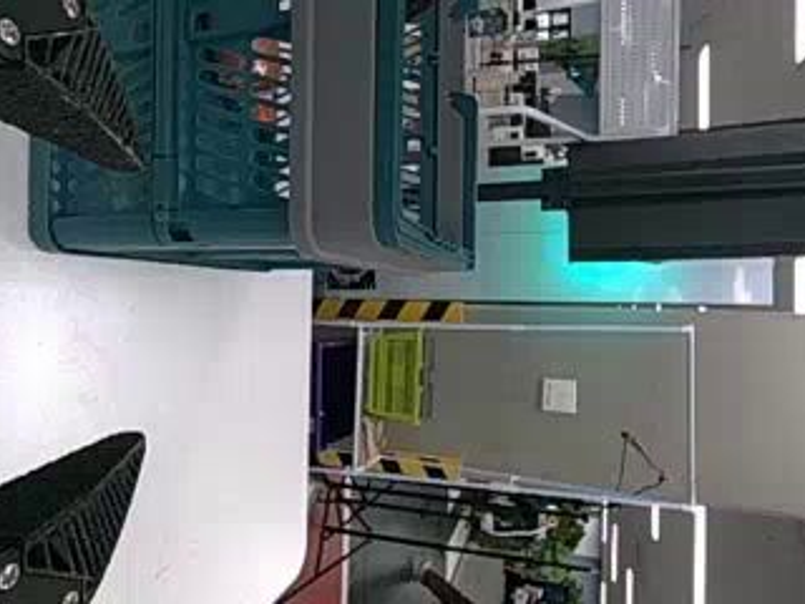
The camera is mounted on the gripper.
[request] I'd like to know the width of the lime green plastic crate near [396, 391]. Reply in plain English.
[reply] Approximately 196 mm.
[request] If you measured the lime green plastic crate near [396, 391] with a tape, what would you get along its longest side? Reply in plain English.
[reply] Somewhere around 307 mm.
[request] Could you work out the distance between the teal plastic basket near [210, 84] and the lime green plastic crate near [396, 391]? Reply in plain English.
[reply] Looks like 1725 mm.
